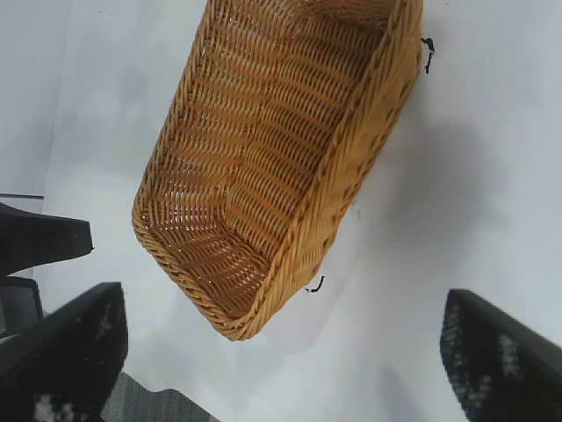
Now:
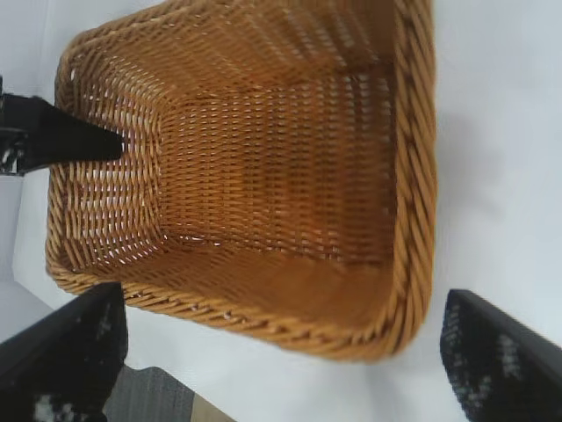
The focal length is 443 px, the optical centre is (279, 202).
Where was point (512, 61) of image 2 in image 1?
[514, 74]
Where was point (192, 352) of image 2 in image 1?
[207, 372]
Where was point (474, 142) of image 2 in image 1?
[480, 155]
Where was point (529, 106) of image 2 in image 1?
[534, 118]
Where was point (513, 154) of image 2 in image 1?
[519, 165]
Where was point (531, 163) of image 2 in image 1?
[538, 174]
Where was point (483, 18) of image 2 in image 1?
[483, 33]
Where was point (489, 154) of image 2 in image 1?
[496, 166]
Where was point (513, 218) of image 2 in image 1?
[522, 229]
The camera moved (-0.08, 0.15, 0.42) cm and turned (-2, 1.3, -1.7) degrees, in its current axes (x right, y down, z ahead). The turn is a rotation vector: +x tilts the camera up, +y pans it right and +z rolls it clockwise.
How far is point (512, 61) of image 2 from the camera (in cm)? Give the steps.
Same point in image 1: (514, 74)
Lens distortion: small
With the camera's turn undone = (514, 74) rotated by (2, -1.3, 1.7) degrees = (508, 66)
Disparity in y = 66 - 61 = 5 px, too small to triangulate
Depth by eye ≈ 29.1 cm
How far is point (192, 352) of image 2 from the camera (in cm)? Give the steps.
Same point in image 1: (207, 372)
Lens distortion: small
With the camera's turn undone = (207, 372) rotated by (2, -1.3, 1.7) degrees = (193, 353)
Disparity in x = 193 - 192 = 1 px, too small to triangulate
Depth by eye ≈ 46.7 cm
